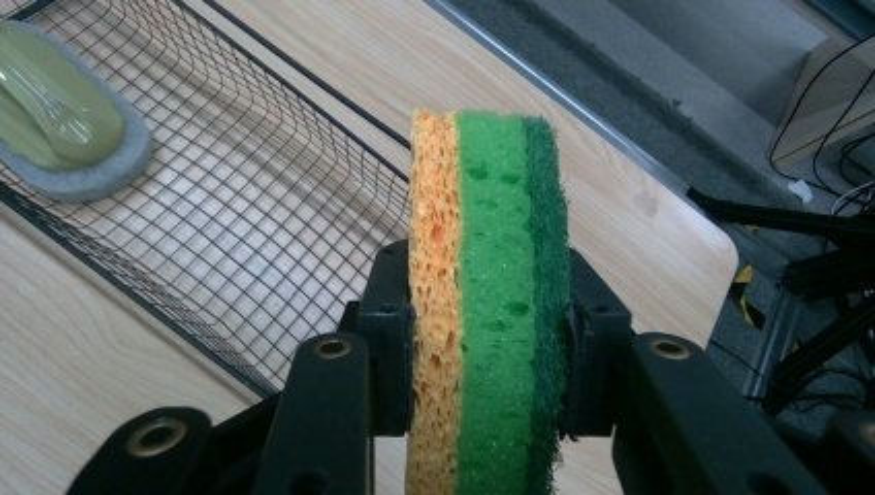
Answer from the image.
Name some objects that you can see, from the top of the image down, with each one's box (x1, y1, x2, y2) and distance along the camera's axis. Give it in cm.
- black wire basket: [0, 0, 409, 396]; 31.6 cm
- green scrub brush: [0, 21, 153, 202]; 26.5 cm

